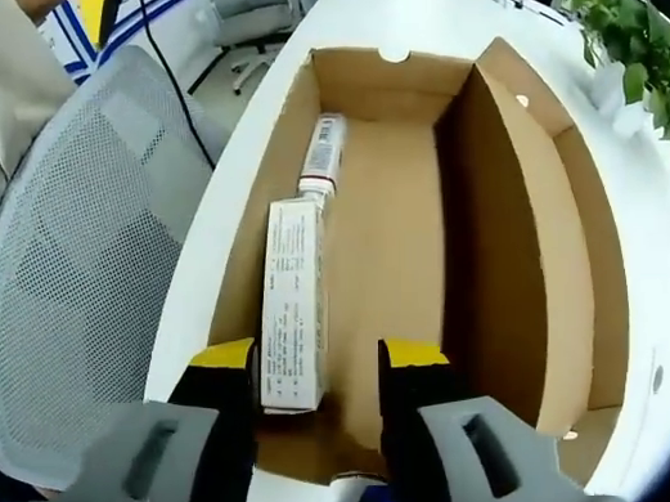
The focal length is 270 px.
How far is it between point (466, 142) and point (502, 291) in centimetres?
13.6

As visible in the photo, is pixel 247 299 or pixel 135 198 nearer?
pixel 247 299

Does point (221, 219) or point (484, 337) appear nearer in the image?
point (484, 337)

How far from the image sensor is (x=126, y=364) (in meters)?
0.194

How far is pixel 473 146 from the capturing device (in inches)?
7.56

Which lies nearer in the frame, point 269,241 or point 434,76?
point 269,241

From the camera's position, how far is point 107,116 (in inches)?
6.20

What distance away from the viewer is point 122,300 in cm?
20.1

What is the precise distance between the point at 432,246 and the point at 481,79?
14.8cm

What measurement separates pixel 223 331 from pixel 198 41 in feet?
7.433

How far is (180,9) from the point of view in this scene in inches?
41.91

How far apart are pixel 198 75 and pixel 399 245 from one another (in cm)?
217.5

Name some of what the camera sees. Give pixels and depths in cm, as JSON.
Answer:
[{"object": "white carton", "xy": [295, 305], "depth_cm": 13.6}, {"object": "tube", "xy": [324, 149], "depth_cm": 21.5}, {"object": "open shoe box", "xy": [418, 215], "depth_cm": 21.9}]

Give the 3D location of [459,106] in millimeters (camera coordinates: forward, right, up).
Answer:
(213, 123, 134)

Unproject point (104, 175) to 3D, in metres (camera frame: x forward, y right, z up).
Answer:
(0.172, -0.208, 0.062)

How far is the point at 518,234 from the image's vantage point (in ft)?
0.428

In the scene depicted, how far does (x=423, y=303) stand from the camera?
0.630 ft

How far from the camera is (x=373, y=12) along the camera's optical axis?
41.5cm
